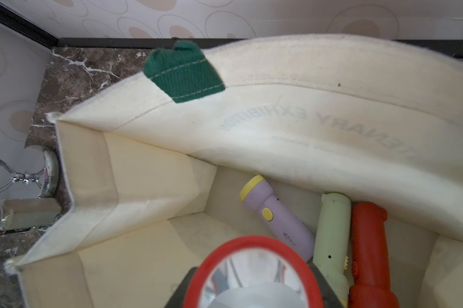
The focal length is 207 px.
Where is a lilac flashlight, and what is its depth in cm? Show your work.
Position in the image: (276, 214)
Edges: (270, 229), (290, 211)
Size in the image = sqrt((290 - 270)**2 + (229 - 211)**2) = 27 px
Physical size ~ 3.4 cm
Depth = focal length * physical size / size in the image = 207 * 3.4 / 27 = 26.1 cm
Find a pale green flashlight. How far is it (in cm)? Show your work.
Position in the image: (332, 232)
Edges: (313, 250), (347, 251)
Size in the image = sqrt((347 - 313)**2 + (251 - 250)**2) = 34 px
Physical size ~ 3.7 cm
Depth = focal length * physical size / size in the image = 207 * 3.7 / 34 = 22.5 cm
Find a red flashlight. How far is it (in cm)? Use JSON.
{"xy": [370, 270], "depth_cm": 21.5}
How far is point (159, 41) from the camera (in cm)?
44.1
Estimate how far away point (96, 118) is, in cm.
13.6
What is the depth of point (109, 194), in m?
0.136
